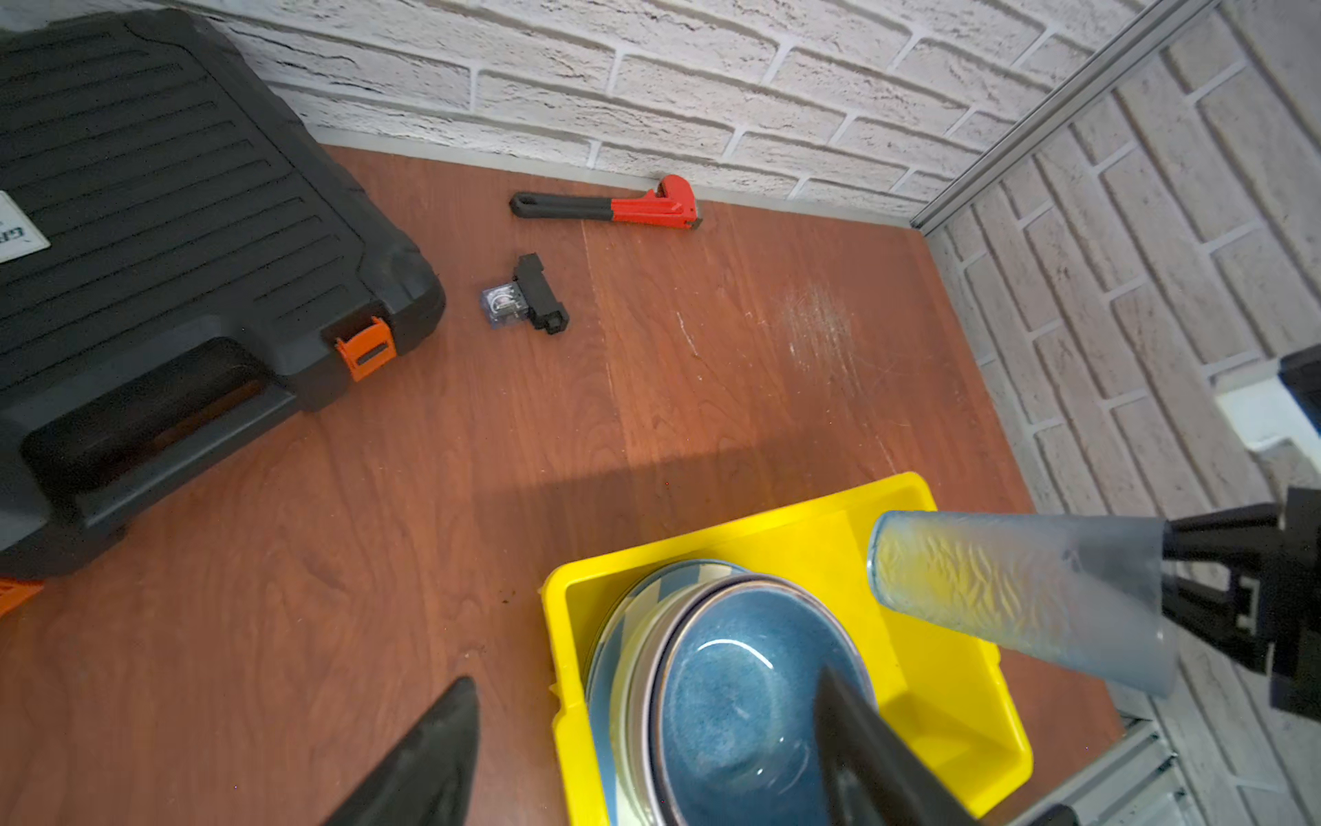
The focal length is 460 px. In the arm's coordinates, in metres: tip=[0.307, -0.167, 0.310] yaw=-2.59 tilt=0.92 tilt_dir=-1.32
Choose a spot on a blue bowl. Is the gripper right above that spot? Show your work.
Blue bowl: pixel (736, 761)
Going straight down, the gripper lands at: (502, 657)
Error right in the picture ~ 0.141 m
Error up in the picture ~ -0.057 m
Picture right, in the arm's axes = (cos(yaw), sin(yaw)) = (cos(-2.59), sin(-2.59)) = (-0.852, -0.524)
Picture up, in the arm's axes = (-sin(yaw), cos(yaw)) = (0.524, -0.852)
Move = error right * picture right + error up * picture up = 0.141 * (-0.852, -0.524) + (-0.057) * (0.524, -0.852) = (-0.150, -0.025) m
New position = tip + move = (0.307, -0.167) + (-0.150, -0.025) = (0.157, -0.192) m
Length of the move = sqrt((-0.150)**2 + (-0.025)**2) = 0.152 m
Lined up (within 0.02 m)? 0.152 >= 0.02, so no
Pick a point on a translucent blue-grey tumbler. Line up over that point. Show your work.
Translucent blue-grey tumbler: pixel (1048, 586)
Going straight down, the gripper lands at: (502, 657)
Error right in the picture ~ 0.249 m
Error up in the picture ~ 0.032 m
Picture right, in the arm's axes = (cos(yaw), sin(yaw)) = (cos(-2.59), sin(-2.59)) = (-0.852, -0.524)
Picture up, in the arm's axes = (-sin(yaw), cos(yaw)) = (0.524, -0.852)
Move = error right * picture right + error up * picture up = 0.249 * (-0.852, -0.524) + 0.032 * (0.524, -0.852) = (-0.195, -0.158) m
New position = tip + move = (0.307, -0.167) + (-0.195, -0.158) = (0.112, -0.325) m
Length of the move = sqrt((-0.195)**2 + (-0.158)**2) = 0.251 m
Lined up to begin with (within 0.02 m)? 0.251 >= 0.02, so no
